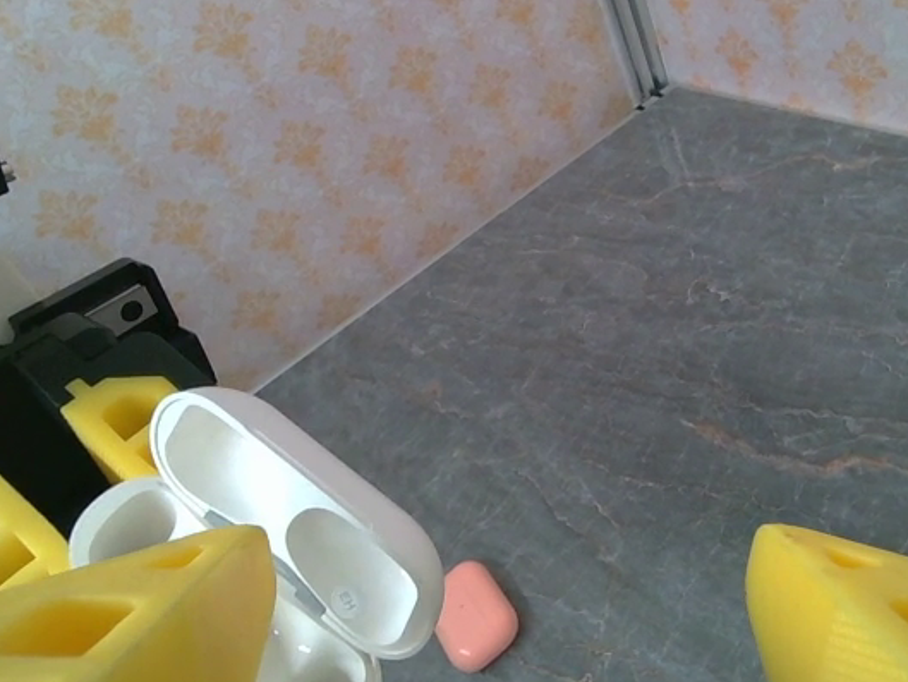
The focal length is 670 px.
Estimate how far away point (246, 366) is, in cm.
75.7
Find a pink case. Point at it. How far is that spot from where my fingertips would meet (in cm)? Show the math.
Where the fingertips would meet: pixel (510, 556), depth ≈ 9.3 cm
Pink case: pixel (476, 627), depth ≈ 37.7 cm
Forward = object depth - fingertip depth = 37.7 - 9.3 = 28.4 cm
Right of the fingertips ≈ -1.8 cm
Down from the fingertips ≈ 14.8 cm
Distance = √(forward² + right² + down²) = √(28.4² + (-1.8)² + 14.8²) = 32.1 cm
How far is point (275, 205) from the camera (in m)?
0.703
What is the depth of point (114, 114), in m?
0.601
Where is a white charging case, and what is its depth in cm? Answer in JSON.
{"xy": [357, 566], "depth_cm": 11.1}
